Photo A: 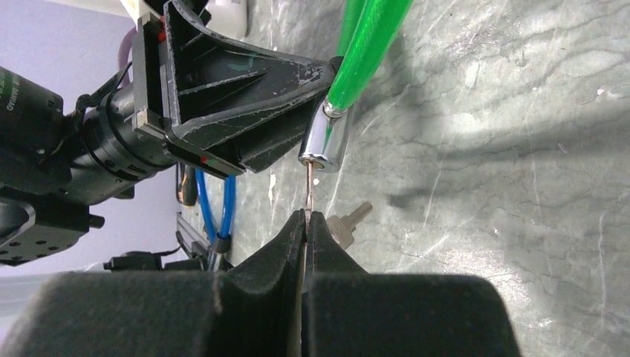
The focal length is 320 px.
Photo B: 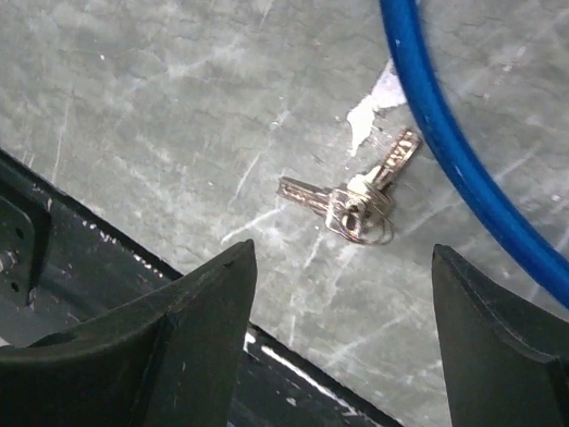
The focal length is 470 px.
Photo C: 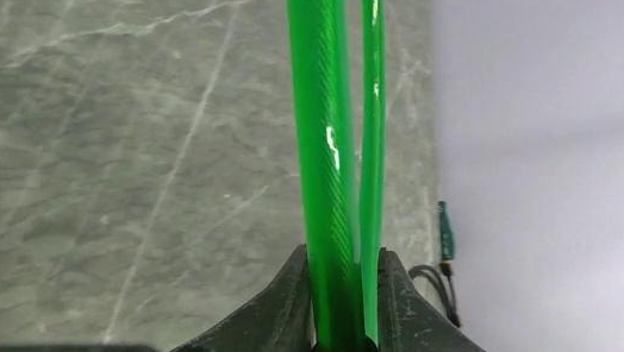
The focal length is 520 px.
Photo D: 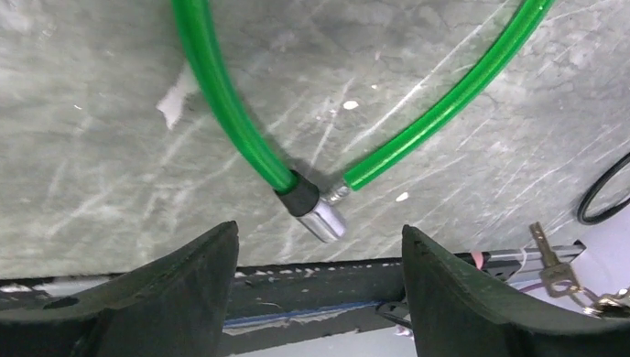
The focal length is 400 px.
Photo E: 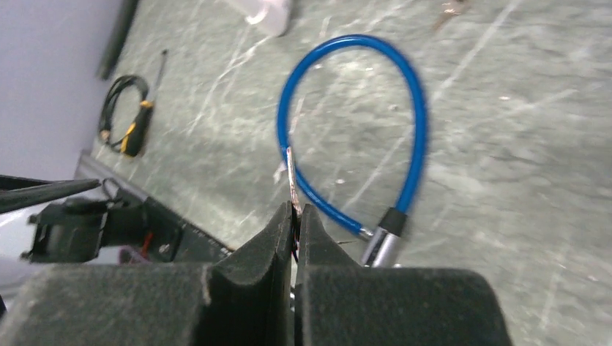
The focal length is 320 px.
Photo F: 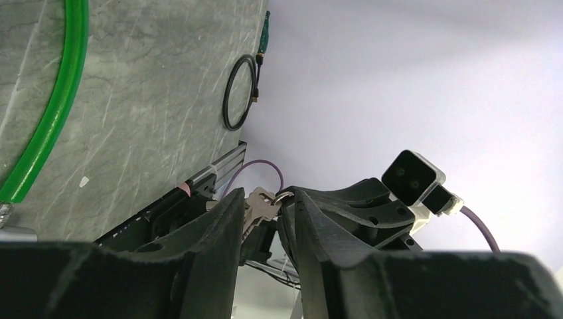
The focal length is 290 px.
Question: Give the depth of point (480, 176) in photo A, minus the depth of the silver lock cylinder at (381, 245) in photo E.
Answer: -15 centimetres

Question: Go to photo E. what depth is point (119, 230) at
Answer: approx. 48 centimetres

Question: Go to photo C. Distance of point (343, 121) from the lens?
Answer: approx. 11 centimetres

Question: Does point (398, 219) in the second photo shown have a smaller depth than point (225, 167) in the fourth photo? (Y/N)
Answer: Y

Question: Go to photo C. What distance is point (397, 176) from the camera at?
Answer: approx. 62 centimetres

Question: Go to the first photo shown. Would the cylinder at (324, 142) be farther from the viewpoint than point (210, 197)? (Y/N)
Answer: N

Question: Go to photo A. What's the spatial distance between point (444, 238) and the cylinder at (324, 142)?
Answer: approx. 8 centimetres

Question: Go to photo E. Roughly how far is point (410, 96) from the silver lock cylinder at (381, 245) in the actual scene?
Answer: approx. 15 centimetres

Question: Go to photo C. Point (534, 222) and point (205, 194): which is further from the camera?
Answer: point (534, 222)

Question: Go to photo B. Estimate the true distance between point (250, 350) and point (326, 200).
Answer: approx. 9 centimetres

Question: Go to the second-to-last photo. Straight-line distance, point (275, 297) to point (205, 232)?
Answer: approx. 44 centimetres

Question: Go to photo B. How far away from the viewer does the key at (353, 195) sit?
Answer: approx. 18 centimetres

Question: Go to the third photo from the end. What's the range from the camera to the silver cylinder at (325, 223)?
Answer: approx. 23 centimetres

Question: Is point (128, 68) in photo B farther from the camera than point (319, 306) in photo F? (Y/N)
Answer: Y

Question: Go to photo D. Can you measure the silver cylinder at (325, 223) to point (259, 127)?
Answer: approx. 7 centimetres

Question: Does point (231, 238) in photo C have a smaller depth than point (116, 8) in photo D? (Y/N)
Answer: N

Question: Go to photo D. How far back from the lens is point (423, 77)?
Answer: approx. 22 centimetres

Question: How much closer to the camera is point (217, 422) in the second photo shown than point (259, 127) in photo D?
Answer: 8 centimetres

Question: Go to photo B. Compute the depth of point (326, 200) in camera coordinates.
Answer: approx. 19 centimetres

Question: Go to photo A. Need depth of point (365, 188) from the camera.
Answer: approx. 21 centimetres

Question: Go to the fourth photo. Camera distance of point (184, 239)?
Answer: approx. 23 centimetres

